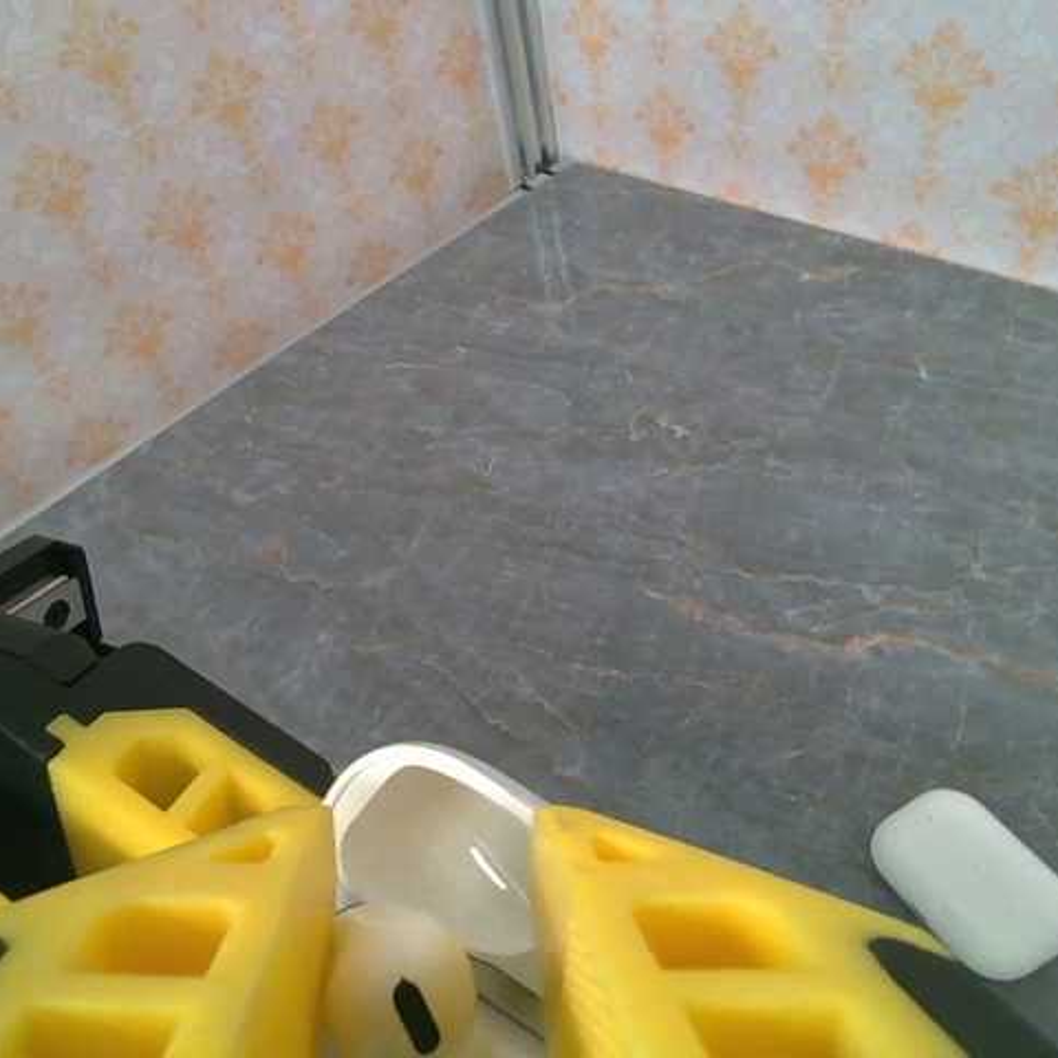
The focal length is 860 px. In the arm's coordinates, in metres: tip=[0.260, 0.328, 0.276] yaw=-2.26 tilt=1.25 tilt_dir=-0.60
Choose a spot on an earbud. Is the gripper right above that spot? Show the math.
Earbud: at (400, 992)
Spot straight below the gripper: (451, 877)
Error right in the image ≈ -0.002 m
Error up in the image ≈ -0.017 m
Image right, in the arm's axes = (cos(yaw), sin(yaw)) = (cos(-2.26), sin(-2.26)) = (-0.636, -0.772)
Image up, in the arm's axes = (-sin(yaw), cos(yaw)) = (0.772, -0.636)
Move = error right · image right + error up · image up = -0.002 · (-0.636, -0.772) + (-0.017) · (0.772, -0.636) = (-0.012, 0.012) m
New position = tip + move = (0.260, 0.328) + (-0.012, 0.012) = (0.248, 0.340) m
Distance to move = √((-0.012)² + 0.012²) = 0.017 m
Lined up (within 0.02 m)? 0.017 < 0.02, so yes
